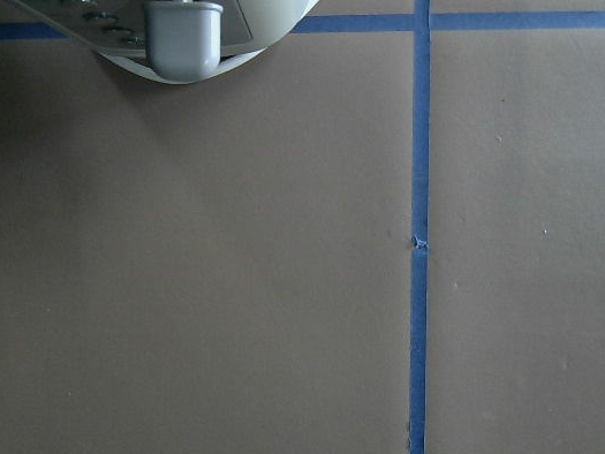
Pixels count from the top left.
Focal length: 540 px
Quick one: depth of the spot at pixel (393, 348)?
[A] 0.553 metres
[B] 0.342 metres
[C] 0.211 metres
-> [B]
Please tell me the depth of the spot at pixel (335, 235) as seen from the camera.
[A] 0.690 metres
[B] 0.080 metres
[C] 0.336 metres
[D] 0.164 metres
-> [C]
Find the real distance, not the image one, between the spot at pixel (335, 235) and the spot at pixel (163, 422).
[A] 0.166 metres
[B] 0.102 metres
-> [A]
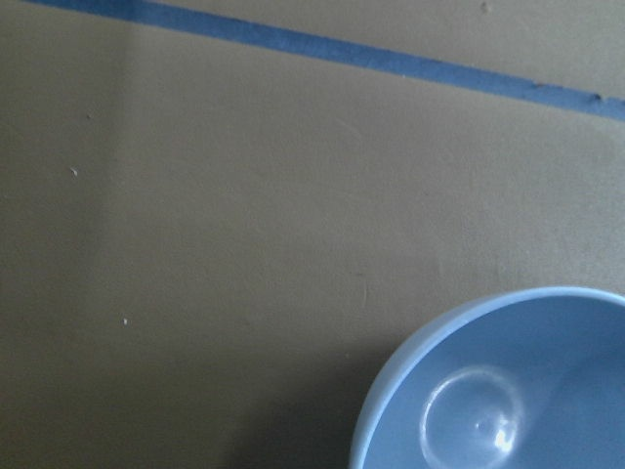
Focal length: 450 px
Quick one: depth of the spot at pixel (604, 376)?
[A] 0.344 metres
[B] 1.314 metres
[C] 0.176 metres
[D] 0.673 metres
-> [C]
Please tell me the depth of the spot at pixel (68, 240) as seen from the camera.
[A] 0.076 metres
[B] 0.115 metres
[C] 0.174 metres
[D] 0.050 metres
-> [C]
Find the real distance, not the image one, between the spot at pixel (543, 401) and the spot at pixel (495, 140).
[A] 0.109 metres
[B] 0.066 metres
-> [A]
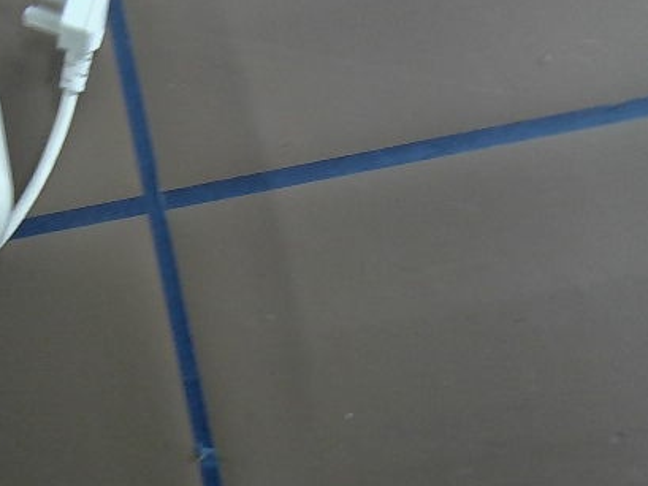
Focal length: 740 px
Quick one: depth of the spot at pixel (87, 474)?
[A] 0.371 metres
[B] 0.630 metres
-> [A]
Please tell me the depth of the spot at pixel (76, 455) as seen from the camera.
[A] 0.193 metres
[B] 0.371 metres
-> [B]
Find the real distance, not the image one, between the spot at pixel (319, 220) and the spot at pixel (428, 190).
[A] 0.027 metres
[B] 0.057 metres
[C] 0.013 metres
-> [B]
